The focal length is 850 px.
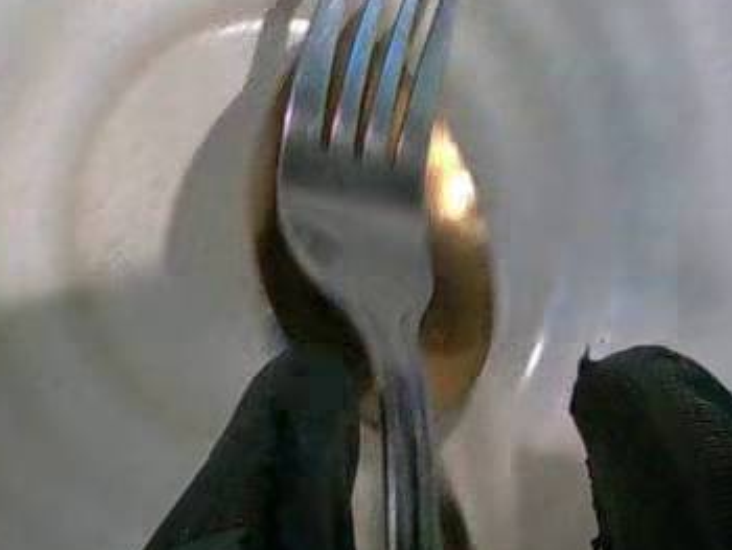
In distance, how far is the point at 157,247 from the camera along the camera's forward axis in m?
0.12

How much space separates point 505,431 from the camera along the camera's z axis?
0.14 metres

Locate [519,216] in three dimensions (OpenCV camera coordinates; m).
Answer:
(0.026, -0.010, 0.143)

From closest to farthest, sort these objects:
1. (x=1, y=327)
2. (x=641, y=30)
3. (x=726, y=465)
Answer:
(x=726, y=465)
(x=1, y=327)
(x=641, y=30)

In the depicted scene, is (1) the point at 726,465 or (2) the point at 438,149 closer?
(1) the point at 726,465

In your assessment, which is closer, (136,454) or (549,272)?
(136,454)

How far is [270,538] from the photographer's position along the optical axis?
0.07m

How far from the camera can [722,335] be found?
0.14m

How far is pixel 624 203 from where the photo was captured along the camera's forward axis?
0.464 ft

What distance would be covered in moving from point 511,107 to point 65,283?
0.245 feet

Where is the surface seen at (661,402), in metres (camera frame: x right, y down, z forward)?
(0.030, 0.013, 0.083)

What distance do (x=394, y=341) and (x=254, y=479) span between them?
0.177ft

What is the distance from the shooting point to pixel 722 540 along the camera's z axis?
6.4 cm

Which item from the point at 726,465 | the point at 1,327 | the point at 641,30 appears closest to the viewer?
the point at 726,465

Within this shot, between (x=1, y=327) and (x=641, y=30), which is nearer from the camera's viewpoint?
(x=1, y=327)

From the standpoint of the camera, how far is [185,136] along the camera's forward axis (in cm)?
12.0

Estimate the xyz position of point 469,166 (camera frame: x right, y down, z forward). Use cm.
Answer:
(1.7, -1.8, 13.9)

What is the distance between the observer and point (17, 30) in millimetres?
104

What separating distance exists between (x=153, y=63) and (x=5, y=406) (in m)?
0.05

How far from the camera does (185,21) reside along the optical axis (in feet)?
0.39

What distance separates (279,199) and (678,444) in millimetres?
70

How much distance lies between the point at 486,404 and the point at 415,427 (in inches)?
0.85

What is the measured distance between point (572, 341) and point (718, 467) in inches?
2.86
